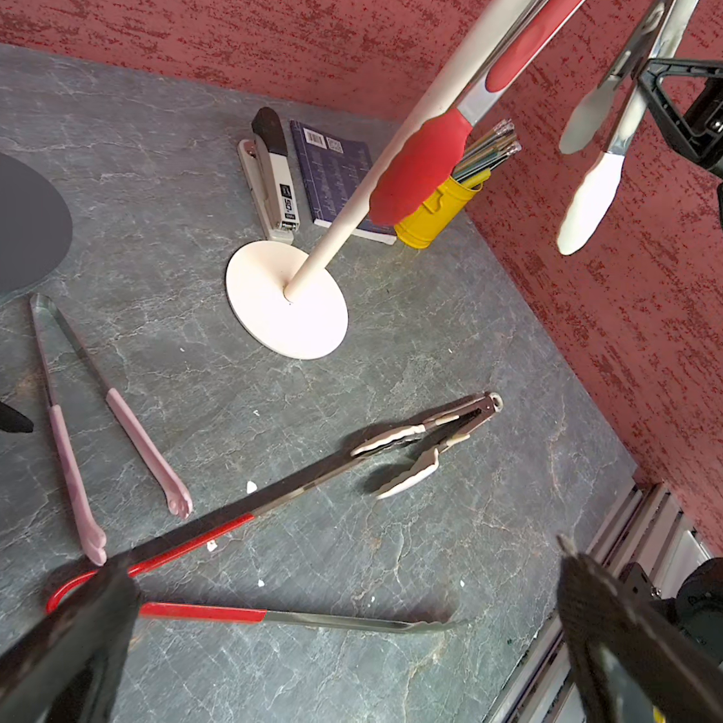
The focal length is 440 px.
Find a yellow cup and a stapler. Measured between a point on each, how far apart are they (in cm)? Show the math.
Yellow cup: at (440, 208), depth ≈ 59.9 cm
Stapler: at (264, 151), depth ≈ 49.8 cm
Gap in the image plane ≈ 22.6 cm
Depth gap = 59.9 - 49.8 = 10.1 cm
Distance = √(gap in the image plane² + depth gap²) = √(22.6² + 10.1²) = 24.8 cm
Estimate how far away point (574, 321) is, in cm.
76.0
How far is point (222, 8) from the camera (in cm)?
51.3
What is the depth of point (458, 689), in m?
0.35
